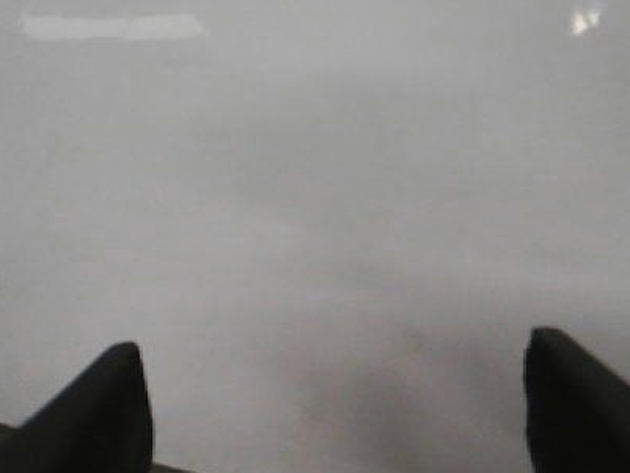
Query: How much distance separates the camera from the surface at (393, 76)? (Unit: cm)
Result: Approx. 18.0 cm.
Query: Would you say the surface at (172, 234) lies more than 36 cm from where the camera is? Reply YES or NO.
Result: NO.
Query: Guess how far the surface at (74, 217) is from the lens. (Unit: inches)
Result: Approx. 9.3 in.
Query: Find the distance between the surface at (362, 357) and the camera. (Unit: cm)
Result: Approx. 21.3 cm.
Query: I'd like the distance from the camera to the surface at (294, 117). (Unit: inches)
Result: Approx. 7.6 in.
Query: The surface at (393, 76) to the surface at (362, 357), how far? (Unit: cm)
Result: Approx. 7.8 cm.
